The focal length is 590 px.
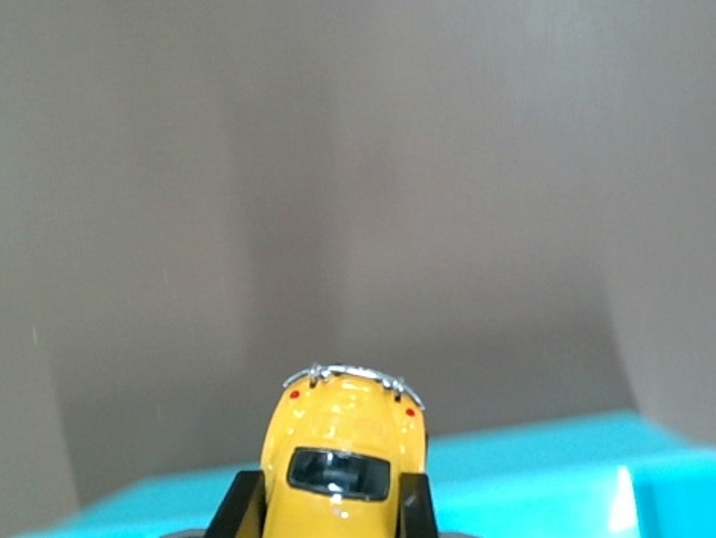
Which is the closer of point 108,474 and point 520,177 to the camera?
point 520,177

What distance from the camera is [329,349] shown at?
33.6 cm

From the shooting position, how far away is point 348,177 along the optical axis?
333 millimetres

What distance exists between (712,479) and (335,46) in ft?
0.922

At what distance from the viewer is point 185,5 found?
34.8 centimetres

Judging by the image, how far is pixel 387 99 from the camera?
0.328m

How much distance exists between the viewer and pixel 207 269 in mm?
349

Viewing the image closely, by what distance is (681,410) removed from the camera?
11.94 inches

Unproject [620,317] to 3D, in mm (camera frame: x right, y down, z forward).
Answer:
(140, 26, 308)

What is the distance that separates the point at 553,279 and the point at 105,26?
298 mm

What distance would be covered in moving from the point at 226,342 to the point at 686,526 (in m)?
0.258

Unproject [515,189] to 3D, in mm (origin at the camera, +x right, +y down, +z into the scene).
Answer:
(85, -42, 317)

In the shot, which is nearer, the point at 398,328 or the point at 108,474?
the point at 398,328

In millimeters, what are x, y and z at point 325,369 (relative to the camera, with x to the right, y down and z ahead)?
(-9, 29, 169)

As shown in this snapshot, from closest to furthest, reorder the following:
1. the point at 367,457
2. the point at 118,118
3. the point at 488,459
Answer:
1. the point at 367,457
2. the point at 488,459
3. the point at 118,118

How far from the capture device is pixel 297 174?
33.8 centimetres

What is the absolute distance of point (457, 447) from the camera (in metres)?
0.312

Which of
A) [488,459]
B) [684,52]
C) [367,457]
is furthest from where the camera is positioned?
[684,52]

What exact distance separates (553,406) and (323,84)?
218mm

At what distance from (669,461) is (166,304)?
275mm

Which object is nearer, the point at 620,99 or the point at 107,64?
the point at 620,99

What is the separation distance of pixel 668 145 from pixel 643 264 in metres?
0.063

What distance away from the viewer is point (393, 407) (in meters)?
0.159
